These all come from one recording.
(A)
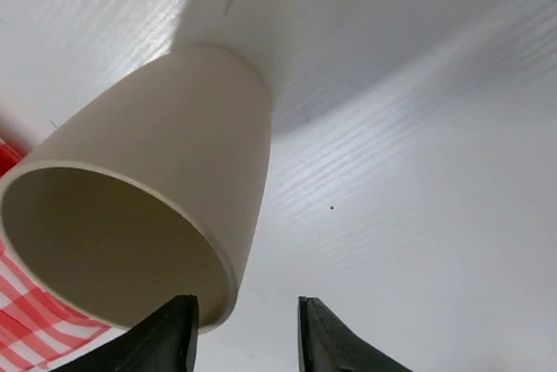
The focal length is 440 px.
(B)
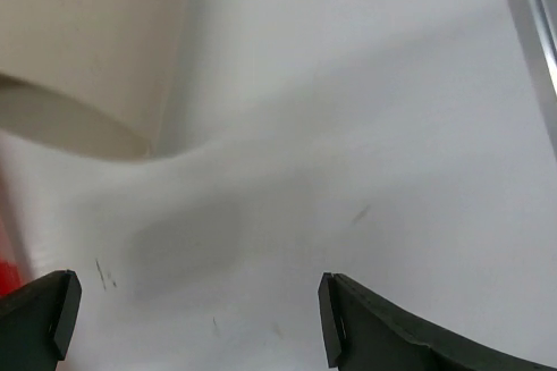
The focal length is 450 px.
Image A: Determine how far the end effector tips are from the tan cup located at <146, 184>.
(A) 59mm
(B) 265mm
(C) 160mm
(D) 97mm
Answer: (A)
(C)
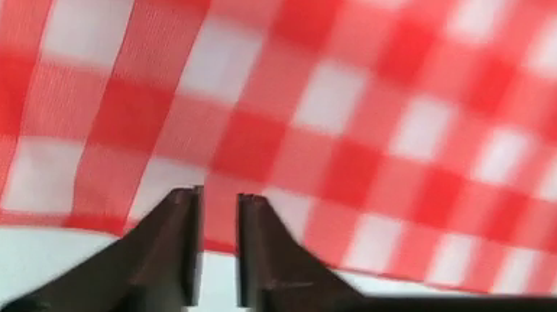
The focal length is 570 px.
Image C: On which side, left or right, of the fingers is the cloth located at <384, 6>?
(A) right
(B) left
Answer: (A)
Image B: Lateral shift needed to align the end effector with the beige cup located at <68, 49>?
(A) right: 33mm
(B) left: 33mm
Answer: (B)
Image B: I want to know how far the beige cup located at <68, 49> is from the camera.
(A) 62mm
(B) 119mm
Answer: (B)
